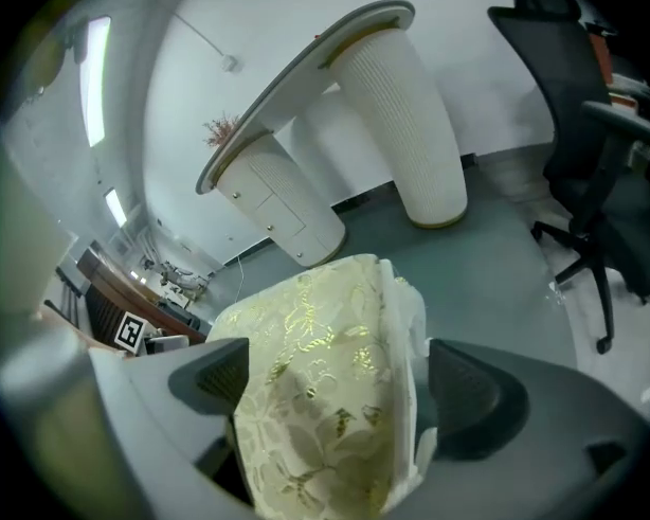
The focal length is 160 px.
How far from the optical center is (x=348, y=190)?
1.075 metres

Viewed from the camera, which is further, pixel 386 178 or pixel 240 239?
pixel 240 239

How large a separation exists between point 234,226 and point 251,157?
1507mm

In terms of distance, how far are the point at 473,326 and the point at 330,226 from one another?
77.2cm

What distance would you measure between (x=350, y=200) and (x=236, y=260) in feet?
7.566

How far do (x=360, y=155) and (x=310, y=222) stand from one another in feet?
1.762

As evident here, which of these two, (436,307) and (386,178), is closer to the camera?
(436,307)

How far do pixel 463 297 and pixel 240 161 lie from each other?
37.66 inches

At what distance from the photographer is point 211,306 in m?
2.222

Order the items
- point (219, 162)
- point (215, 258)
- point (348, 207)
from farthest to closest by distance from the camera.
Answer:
point (215, 258), point (348, 207), point (219, 162)

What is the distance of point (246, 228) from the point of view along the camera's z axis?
1811 mm

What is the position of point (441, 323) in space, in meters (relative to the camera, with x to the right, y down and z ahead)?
(0.341, 0.187, 0.382)

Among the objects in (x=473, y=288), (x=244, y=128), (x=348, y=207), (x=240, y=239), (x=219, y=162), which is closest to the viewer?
(x=473, y=288)

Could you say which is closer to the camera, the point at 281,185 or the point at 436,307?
the point at 436,307

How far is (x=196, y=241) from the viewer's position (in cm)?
261.4

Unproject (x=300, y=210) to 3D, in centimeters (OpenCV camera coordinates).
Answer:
(-12.3, -24.4, 75.7)

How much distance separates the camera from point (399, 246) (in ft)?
2.192

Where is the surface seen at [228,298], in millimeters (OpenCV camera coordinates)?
(-1249, 489, 1856)

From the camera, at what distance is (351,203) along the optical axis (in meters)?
1.154

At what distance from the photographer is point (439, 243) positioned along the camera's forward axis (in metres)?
0.541

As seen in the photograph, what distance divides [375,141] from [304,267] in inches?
32.90

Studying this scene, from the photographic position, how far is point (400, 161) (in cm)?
46.3

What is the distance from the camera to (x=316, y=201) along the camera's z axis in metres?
0.808
